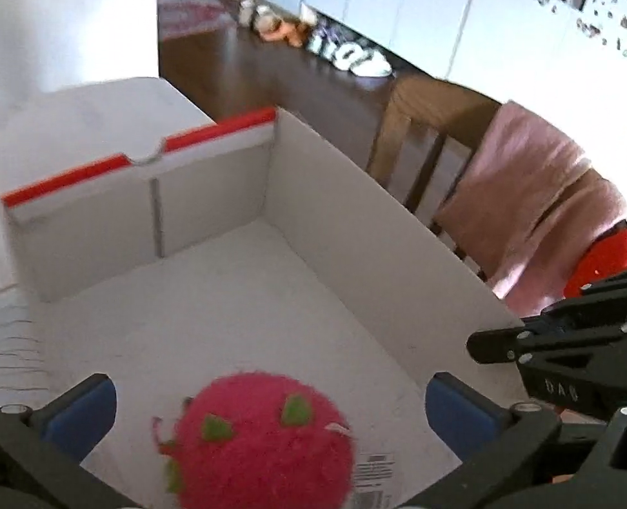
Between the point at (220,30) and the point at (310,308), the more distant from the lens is the point at (220,30).
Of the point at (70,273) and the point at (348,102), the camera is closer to the point at (70,273).
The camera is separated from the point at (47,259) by 30 cm.
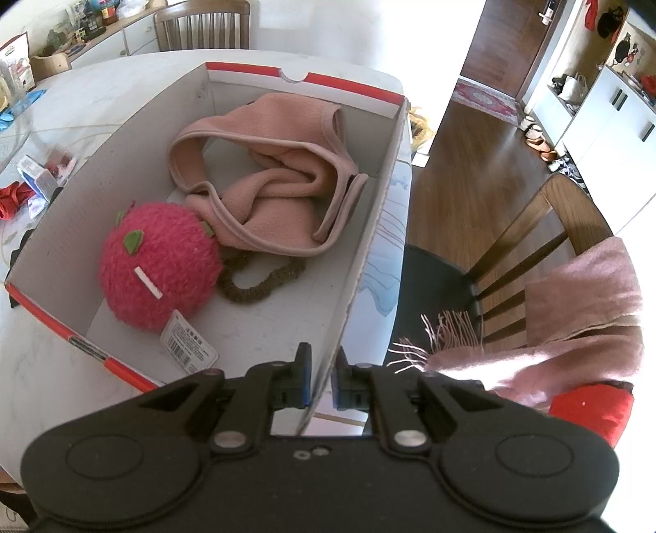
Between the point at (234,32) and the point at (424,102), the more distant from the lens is the point at (424,102).
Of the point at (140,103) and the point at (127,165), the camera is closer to the point at (127,165).
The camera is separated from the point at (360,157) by 30 cm.
